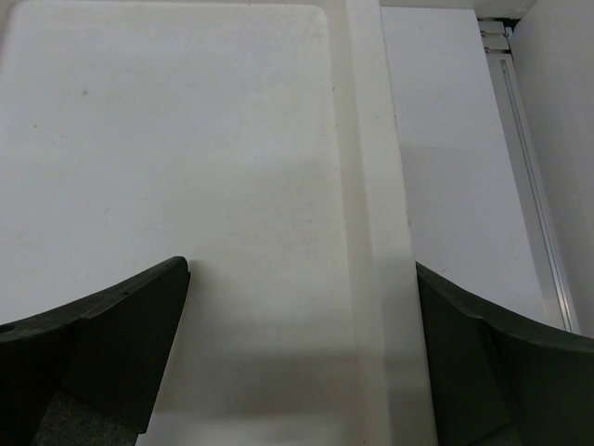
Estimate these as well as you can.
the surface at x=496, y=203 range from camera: 0.445 metres.
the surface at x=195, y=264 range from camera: 0.155 metres.
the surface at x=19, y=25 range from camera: 0.178 metres.
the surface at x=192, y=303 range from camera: 0.150 metres.
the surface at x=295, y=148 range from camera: 0.173 metres.
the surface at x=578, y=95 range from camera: 0.448 metres.
